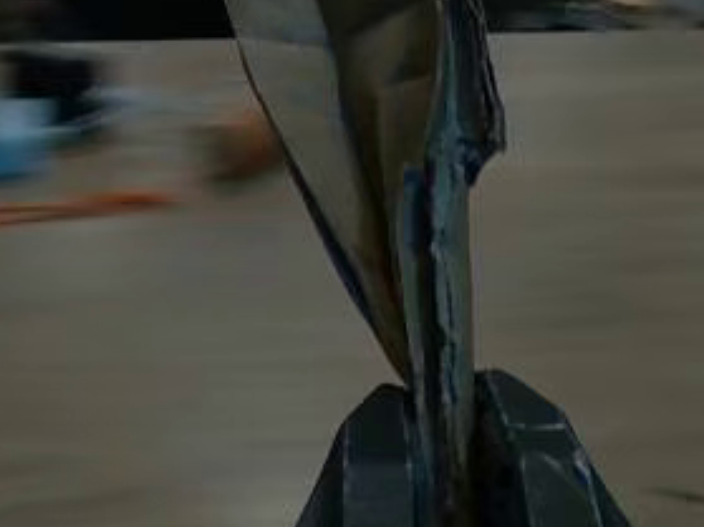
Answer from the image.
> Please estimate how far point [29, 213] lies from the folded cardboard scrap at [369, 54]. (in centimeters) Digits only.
39.6
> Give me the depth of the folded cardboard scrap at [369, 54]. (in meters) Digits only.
0.123
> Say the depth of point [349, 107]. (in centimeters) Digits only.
12.2
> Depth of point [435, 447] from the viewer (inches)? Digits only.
3.6
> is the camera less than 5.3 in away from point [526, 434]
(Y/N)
Y.
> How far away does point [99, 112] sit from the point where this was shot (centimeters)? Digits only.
57.0
